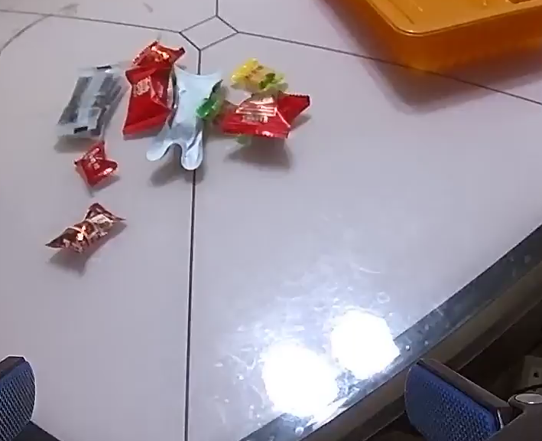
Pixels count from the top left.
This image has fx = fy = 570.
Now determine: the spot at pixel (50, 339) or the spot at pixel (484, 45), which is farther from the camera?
spot at pixel (484, 45)
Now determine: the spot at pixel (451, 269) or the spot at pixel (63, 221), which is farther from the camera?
spot at pixel (63, 221)
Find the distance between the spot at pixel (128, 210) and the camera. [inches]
16.9
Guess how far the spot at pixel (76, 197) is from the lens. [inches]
17.5
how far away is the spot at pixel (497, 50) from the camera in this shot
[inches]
19.3
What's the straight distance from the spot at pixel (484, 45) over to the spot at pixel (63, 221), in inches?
15.5
